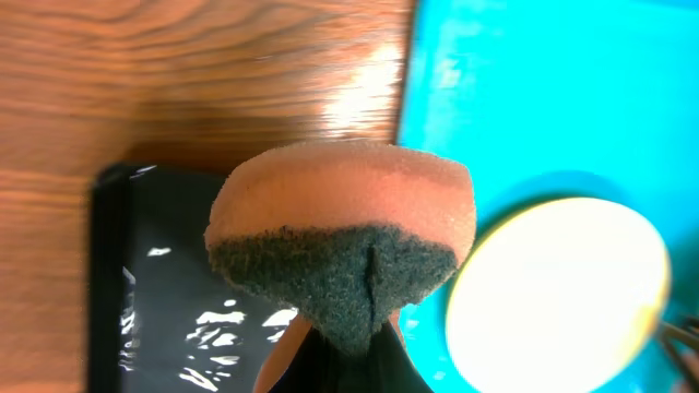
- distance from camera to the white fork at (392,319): Not in frame.
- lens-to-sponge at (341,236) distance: 66 mm.
